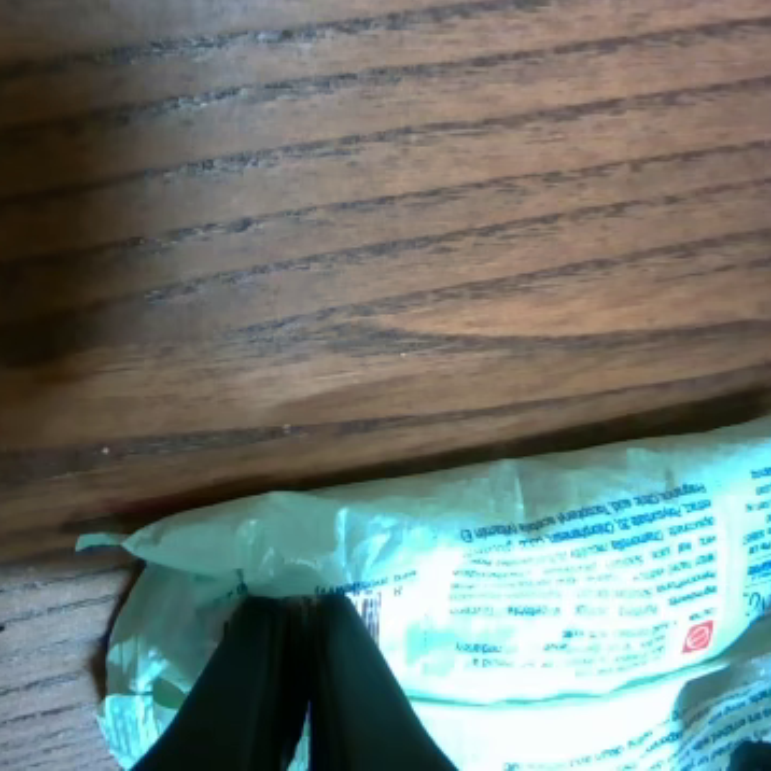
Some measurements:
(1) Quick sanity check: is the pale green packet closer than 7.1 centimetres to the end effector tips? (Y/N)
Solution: Y.
